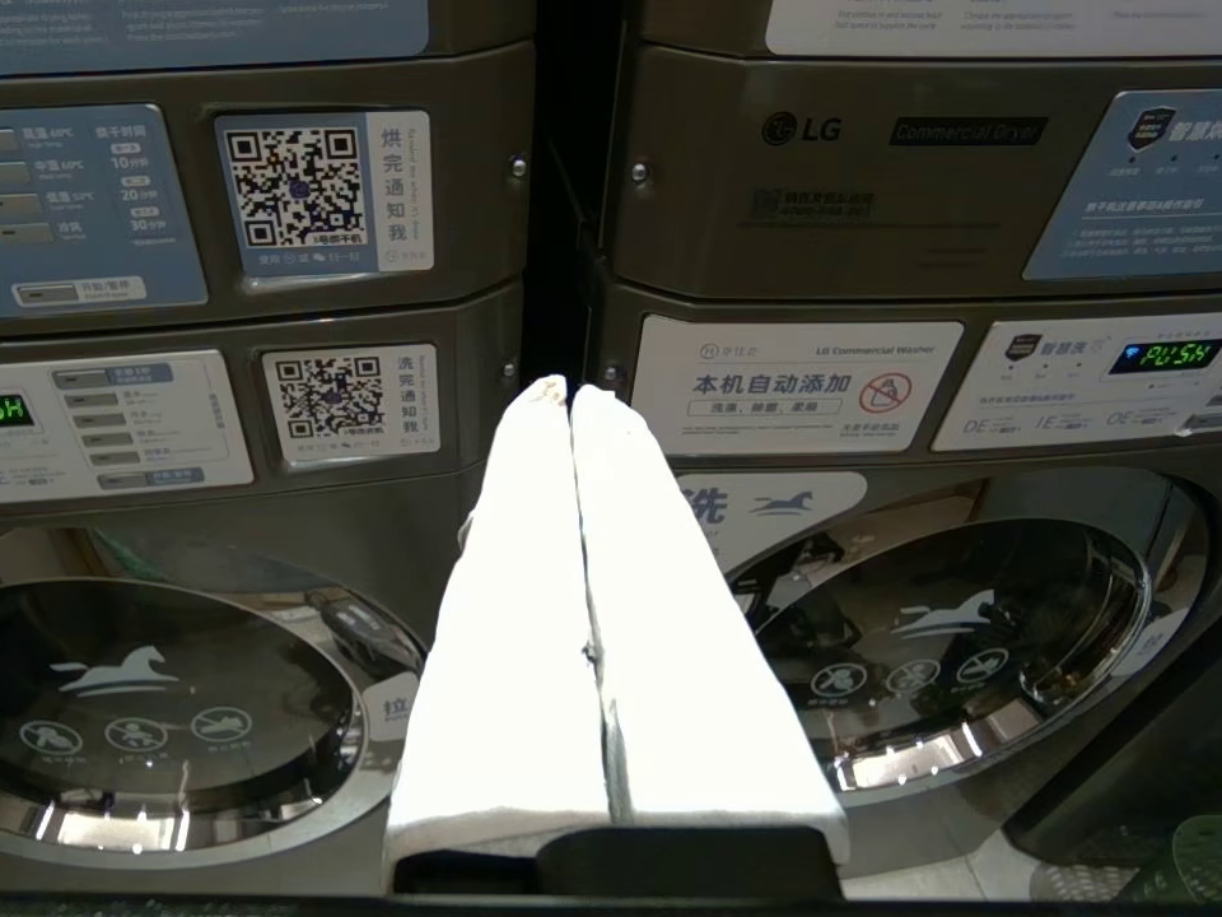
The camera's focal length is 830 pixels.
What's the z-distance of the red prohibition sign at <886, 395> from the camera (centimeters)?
54.0 cm
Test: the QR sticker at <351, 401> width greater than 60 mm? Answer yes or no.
yes
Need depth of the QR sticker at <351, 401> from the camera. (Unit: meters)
0.517 m
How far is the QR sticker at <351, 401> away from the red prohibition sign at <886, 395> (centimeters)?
34.6 cm
